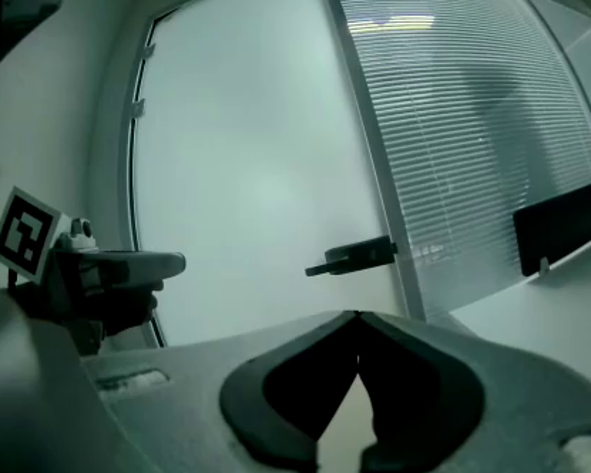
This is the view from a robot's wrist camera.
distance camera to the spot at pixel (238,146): 26 in
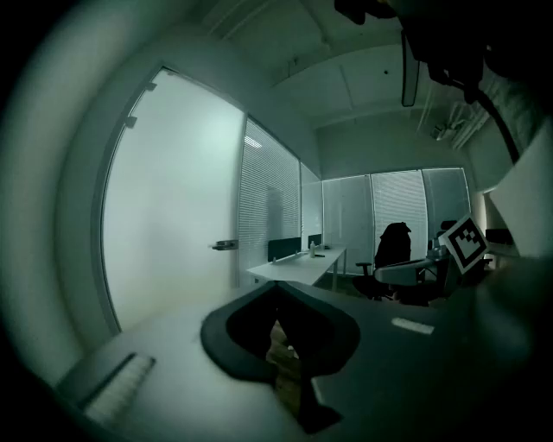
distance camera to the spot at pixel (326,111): 95 in
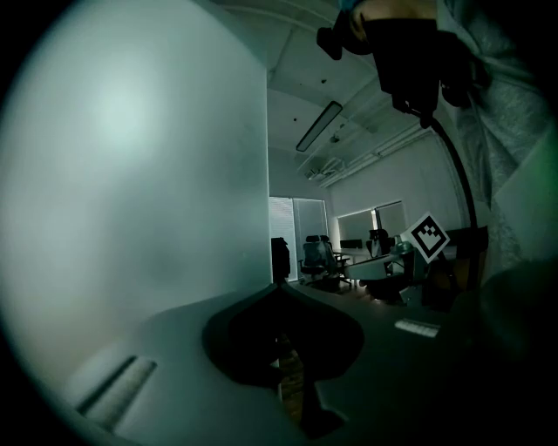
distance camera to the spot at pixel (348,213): 145 in
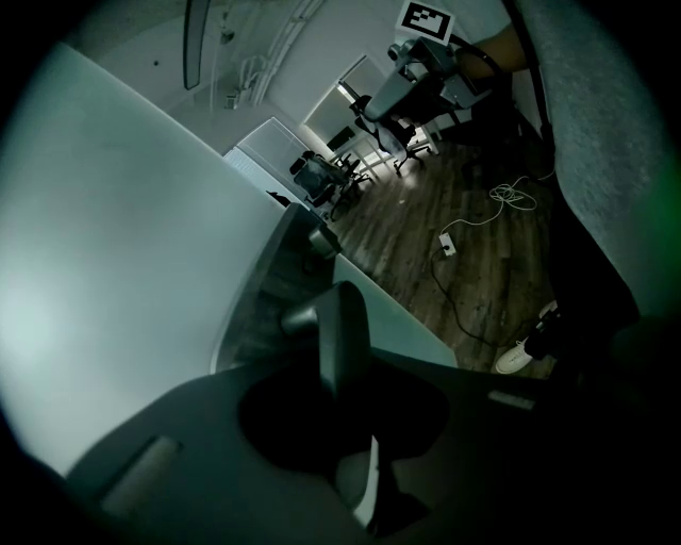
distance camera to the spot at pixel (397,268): 52 in
